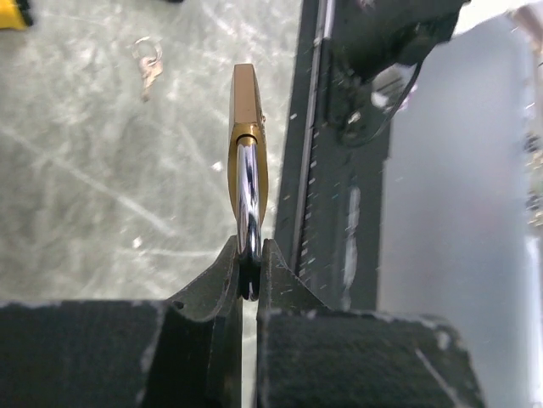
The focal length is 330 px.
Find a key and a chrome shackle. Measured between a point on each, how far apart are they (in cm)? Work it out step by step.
Key: pixel (151, 67), depth ~ 31.6 cm
Chrome shackle: pixel (248, 161), depth ~ 12.1 cm
Offset across the image ~ 15.7 cm
Depth offset = 31.6 - 12.1 = 19.5 cm
Straight-line distance = sqrt(offset across the image**2 + depth offset**2) = sqrt(15.7**2 + 19.5**2) = 25.0 cm
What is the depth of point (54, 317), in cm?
3.4
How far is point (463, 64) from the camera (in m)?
0.577
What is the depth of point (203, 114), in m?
0.335
